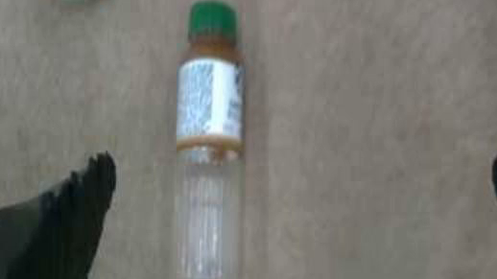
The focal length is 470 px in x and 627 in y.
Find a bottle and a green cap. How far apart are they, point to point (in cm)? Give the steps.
Bottle: pixel (209, 95), depth ≈ 36.1 cm
Green cap: pixel (212, 16), depth ≈ 36.8 cm
Difference in the image plane ≈ 4.8 cm
Depth difference = 36.8 - 36.1 = 0.7 cm
Total distance = √(difference in the image plane² + depth difference²) = √(4.8² + 0.7²) = 4.9 cm
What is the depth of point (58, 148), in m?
0.440
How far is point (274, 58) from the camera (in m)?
0.404
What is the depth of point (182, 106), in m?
0.373
